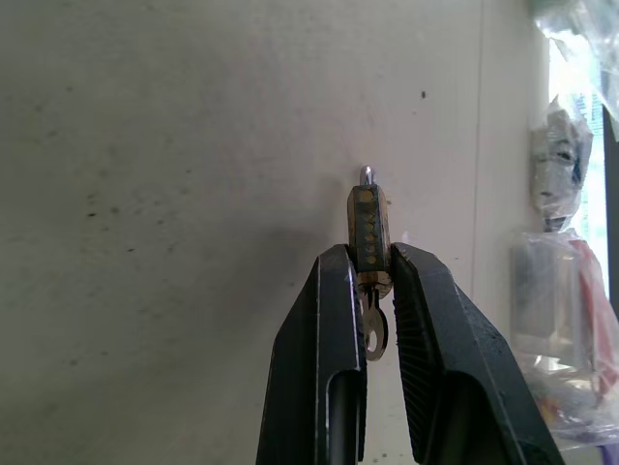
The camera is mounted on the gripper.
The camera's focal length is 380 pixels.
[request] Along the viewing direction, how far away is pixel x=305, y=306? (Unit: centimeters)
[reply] Approximately 7.1 cm.
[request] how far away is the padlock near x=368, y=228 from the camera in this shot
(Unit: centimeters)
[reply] Roughly 9.8 cm from the viewpoint.
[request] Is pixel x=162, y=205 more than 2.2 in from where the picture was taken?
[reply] yep
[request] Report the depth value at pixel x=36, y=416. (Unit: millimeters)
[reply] Around 67 mm.
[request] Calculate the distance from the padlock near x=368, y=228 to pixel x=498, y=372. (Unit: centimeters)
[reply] About 4.8 cm apart.
